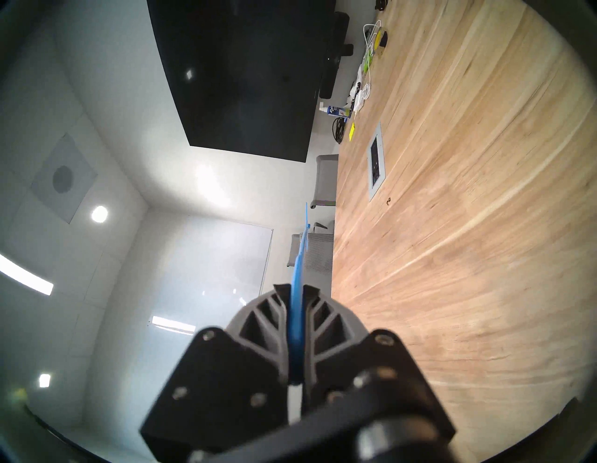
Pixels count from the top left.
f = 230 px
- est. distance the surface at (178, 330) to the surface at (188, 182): 5 ft
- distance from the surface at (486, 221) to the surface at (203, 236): 10 ft
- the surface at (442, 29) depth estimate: 1 ft
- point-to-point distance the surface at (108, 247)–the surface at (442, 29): 11 ft
